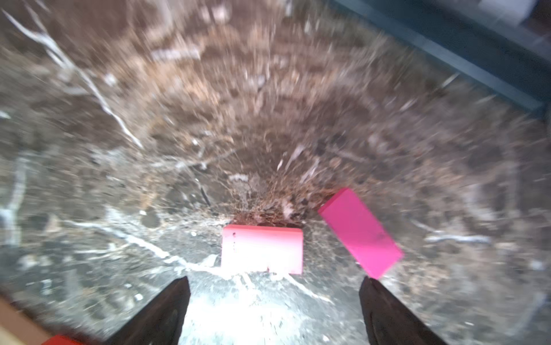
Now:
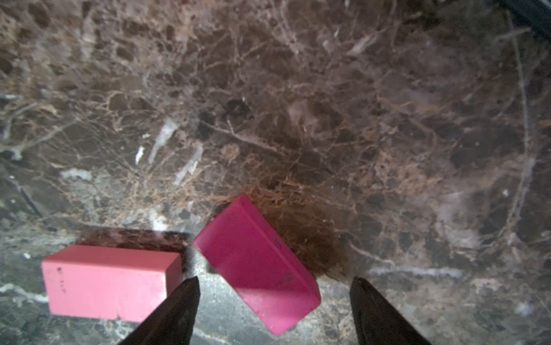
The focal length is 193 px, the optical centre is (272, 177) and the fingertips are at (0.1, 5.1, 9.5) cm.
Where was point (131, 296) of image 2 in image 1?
[279, 253]
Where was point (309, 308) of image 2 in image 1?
[396, 258]
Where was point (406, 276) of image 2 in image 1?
[451, 242]
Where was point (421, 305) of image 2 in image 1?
[466, 264]
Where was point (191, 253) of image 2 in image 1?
[308, 229]
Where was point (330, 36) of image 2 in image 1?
[390, 101]
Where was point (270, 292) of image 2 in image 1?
[371, 247]
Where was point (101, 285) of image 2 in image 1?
[259, 245]
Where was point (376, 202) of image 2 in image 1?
[425, 191]
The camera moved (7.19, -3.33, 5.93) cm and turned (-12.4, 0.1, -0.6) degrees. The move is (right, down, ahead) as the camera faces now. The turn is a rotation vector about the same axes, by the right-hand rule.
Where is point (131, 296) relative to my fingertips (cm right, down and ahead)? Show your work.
In image 1: (279, 253)
Lens distortion: small
Without the rotation = (279, 253) rotated by (12.4, -0.1, 0.6) degrees = (278, 208)
Shift in x = 278 - 131 = 147 px
Pixels from centre = 278 - 272 = 6 px
Depth = (focal length × move right - pixels from centre × move ahead) / shift = (193 × 7.19 - 6 × 5.93) / 147 = (1387.67 - 35.58) / 147 = 1352.09 / 147 = 9.2 cm
Right of the camera ≈ -6.7 cm
Down from the camera ≈ 5.3 cm
Offset = (right, down, depth) - fingertips = (-6.7, 5.3, 9.2) - (0.1, 5.1, 9.5) = (-6.8, 0.2, -0.3) cm
Between the fingers? no
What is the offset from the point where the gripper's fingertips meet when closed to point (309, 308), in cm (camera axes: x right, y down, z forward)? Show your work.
In image 1: (396, 258)
Lens distortion: small
Without the rotation = (396, 258) rotated by (12.4, -0.1, 0.6) degrees = (387, 213)
Shift in y = 213 - 308 = -95 px
Pixels from centre = 213 - 177 = 36 px
Depth = (focal length × move down - pixels from centre × move ahead) / shift = (193 × (-3.33) - 36 × 5.93) / (-95) = (-642.69 - 213.48) / (-95) = -856.17 / (-95) = 9.0 cm
Right of the camera ≈ 1.7 cm
Down from the camera ≈ 5.7 cm
Offset = (right, down, depth) - fingertips = (1.7, 5.7, 9.0) - (0.1, 5.1, 9.5) = (1.6, 0.6, -0.5) cm
Between the fingers? yes
